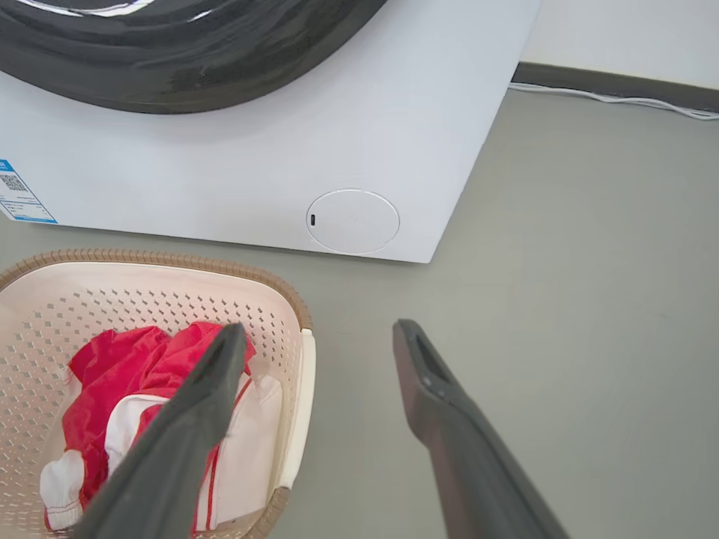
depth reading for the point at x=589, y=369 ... 467 mm
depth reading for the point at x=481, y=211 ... 624 mm
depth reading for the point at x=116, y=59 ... 292 mm
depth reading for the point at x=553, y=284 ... 545 mm
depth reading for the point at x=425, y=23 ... 303 mm
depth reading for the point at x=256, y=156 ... 389 mm
